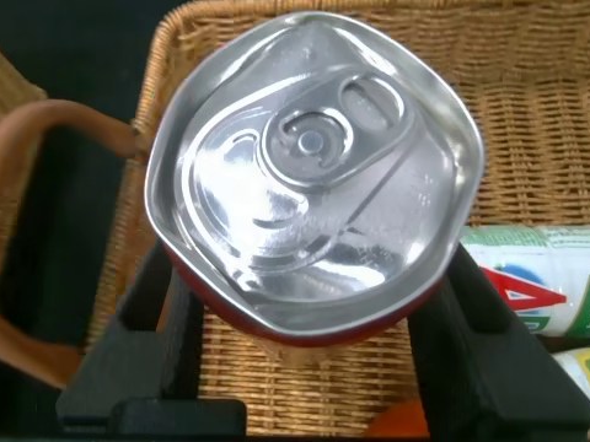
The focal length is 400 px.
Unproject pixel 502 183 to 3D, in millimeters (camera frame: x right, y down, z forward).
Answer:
(124, -23, 248)

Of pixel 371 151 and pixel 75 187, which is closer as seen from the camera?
pixel 371 151

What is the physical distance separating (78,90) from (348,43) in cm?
26.7

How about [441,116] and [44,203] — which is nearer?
[441,116]

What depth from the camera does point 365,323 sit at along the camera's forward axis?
0.079 m

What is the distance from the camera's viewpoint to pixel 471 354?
0.291 feet

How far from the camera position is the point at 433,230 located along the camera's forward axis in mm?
86

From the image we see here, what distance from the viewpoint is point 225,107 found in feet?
0.306

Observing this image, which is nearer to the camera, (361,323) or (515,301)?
(361,323)

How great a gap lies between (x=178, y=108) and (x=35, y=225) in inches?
8.78

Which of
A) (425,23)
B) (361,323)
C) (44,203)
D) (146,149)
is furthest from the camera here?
(44,203)

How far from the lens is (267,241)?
0.083 m

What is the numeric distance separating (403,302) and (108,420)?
61 millimetres

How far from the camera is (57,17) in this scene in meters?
0.321

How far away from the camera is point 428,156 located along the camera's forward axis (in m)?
0.090

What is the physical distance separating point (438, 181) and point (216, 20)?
210mm

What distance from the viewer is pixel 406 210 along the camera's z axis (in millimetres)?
86

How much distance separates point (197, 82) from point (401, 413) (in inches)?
5.68

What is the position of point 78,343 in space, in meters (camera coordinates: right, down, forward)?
(-0.128, 0.072, 0.225)

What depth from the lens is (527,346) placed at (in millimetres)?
90

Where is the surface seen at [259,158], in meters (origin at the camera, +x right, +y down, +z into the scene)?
(-0.008, -0.014, 0.087)

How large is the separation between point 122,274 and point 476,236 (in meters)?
0.159

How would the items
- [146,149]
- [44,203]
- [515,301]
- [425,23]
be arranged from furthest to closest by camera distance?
[44,203] > [425,23] > [146,149] > [515,301]
